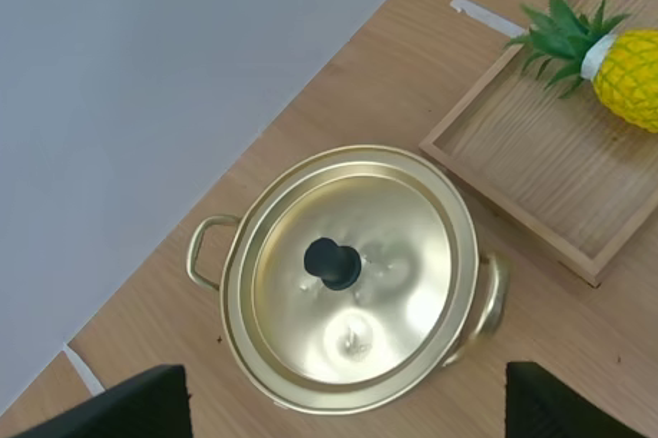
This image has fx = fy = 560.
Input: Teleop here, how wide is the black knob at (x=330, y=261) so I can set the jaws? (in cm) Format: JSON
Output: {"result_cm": 2.3}
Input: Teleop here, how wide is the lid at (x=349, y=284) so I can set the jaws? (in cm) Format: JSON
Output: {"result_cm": 16.8}
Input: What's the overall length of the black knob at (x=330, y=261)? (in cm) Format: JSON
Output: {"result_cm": 3.3}
